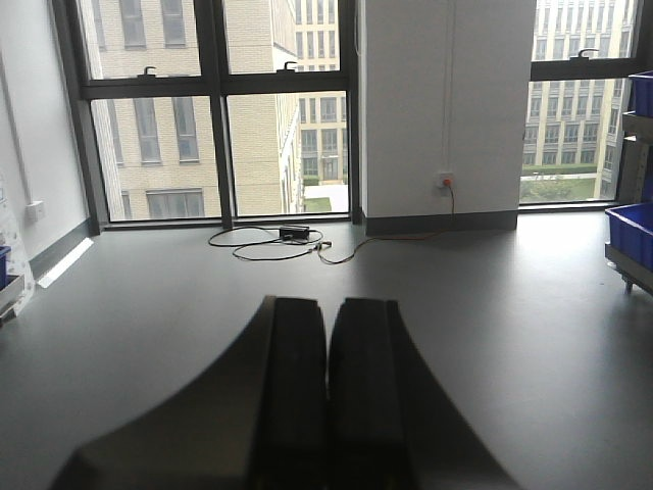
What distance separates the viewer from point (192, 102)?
283.5cm

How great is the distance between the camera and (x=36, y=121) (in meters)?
2.41

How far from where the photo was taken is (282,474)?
76 mm

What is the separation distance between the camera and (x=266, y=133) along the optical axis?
2.89 meters

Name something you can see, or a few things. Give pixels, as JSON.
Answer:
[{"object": "windows", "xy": [285, 152]}]

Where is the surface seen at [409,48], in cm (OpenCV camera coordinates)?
(46.7, -86.9, 251.9)

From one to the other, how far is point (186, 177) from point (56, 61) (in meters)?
0.88

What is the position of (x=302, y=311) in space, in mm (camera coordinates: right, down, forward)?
(-3, 19, 110)

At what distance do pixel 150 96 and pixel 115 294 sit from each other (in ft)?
3.91

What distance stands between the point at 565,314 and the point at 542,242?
77.4 cm

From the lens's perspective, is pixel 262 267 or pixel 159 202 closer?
pixel 262 267

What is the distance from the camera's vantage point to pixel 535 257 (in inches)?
94.93

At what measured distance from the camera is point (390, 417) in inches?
3.15

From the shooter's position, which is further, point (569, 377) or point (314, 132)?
point (314, 132)

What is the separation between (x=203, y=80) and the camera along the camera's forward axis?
9.103 feet

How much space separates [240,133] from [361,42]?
2.750ft

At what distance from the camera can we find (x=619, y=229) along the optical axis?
1933 millimetres

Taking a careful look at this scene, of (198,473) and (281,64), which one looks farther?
(281,64)
